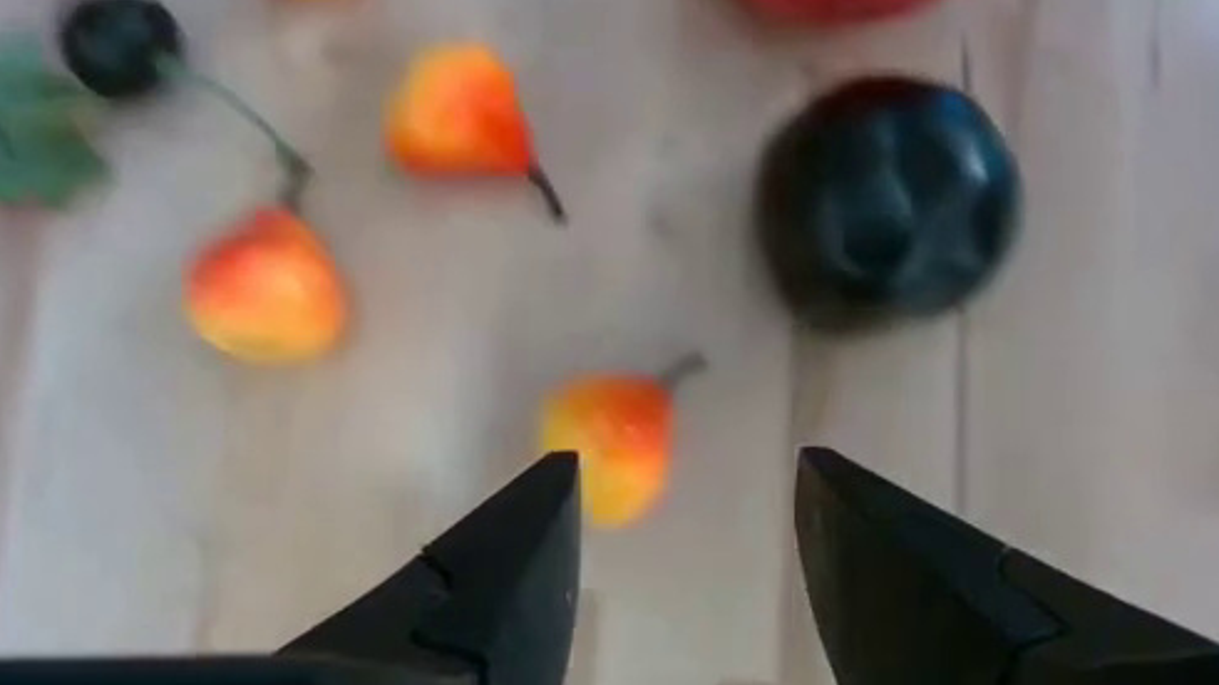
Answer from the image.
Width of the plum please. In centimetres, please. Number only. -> 5.4
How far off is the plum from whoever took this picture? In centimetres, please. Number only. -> 15.9
